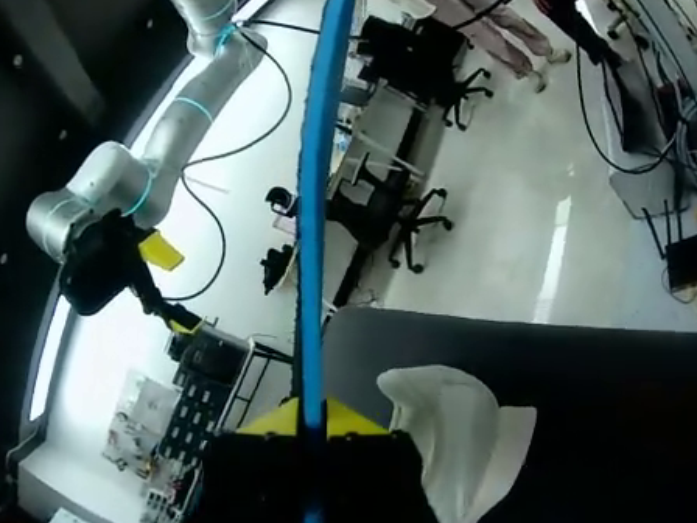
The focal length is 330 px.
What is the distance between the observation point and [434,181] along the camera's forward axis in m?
2.606

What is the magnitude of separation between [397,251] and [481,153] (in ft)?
3.313

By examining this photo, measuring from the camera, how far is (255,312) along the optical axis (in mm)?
2980

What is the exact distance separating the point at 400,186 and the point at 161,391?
8.321ft

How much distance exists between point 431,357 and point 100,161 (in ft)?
1.855

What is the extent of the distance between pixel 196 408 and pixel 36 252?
2246mm

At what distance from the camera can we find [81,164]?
2.384m

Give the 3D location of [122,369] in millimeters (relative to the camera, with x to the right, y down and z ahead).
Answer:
(-2239, 1064, 2573)

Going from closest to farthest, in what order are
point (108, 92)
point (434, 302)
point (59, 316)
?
1. point (434, 302)
2. point (59, 316)
3. point (108, 92)

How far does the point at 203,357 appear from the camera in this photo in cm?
242.5

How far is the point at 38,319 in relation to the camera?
2.083 metres

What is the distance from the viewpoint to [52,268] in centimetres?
217.6

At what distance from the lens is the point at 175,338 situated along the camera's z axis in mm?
2449

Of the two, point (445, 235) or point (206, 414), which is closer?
point (445, 235)

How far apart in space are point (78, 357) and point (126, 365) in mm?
622

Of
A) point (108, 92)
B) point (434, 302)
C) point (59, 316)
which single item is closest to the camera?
point (434, 302)

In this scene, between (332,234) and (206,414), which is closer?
(206,414)

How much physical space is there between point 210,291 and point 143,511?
8.730ft

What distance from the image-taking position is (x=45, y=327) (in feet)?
6.337

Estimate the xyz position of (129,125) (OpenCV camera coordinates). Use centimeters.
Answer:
(-213.6, -143.6, 256.3)

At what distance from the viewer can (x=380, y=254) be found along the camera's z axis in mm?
3007

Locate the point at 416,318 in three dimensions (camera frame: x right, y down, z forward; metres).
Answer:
(0.097, 0.079, 0.455)

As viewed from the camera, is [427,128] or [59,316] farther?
[427,128]
